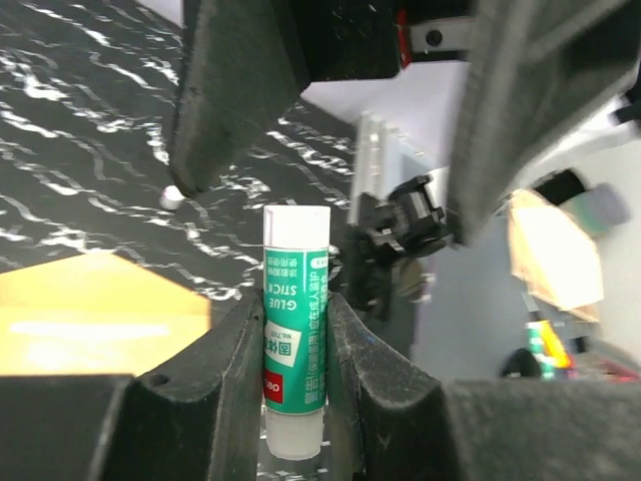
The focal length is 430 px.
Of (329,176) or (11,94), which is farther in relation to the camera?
(329,176)

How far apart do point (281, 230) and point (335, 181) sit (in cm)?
55.9

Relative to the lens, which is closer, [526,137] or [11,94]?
[526,137]

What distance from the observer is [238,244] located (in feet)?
1.706

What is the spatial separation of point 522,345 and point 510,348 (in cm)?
3.6

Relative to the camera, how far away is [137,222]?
1.513ft

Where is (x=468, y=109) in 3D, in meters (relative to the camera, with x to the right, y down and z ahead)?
(0.027, -0.024, 0.081)

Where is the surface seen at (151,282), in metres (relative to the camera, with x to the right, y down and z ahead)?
(-0.172, 0.042, 0.432)

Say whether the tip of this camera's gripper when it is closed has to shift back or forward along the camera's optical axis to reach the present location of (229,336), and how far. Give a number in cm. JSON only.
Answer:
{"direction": "back", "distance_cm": 5.1}

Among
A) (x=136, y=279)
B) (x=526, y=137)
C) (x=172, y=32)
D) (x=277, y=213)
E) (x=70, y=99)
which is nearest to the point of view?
(x=526, y=137)

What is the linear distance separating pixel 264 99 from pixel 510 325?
2.330ft

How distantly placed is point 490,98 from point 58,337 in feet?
1.330

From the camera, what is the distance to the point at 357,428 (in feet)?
0.226

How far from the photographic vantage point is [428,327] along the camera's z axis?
24.84 inches

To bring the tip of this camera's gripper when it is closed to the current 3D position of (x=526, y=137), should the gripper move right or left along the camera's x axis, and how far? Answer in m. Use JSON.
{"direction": "right", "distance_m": 0.053}

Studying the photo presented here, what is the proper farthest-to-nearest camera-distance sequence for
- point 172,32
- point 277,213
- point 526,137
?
point 172,32 > point 277,213 > point 526,137

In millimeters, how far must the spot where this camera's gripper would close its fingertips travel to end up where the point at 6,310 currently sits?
336

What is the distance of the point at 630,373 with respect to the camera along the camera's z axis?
2.788 feet

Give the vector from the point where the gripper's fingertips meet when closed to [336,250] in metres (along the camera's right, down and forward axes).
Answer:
(0.030, -0.006, 0.452)

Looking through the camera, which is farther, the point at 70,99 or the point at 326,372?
the point at 70,99

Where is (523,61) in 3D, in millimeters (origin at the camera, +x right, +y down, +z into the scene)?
(37, -33, 81)

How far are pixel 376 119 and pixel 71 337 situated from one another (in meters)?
0.617

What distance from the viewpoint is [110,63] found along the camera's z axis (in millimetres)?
541

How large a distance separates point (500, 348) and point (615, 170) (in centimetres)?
249.9

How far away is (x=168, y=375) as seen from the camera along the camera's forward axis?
7.4 centimetres

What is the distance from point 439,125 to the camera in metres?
0.802

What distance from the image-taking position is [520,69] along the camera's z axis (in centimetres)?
8.1
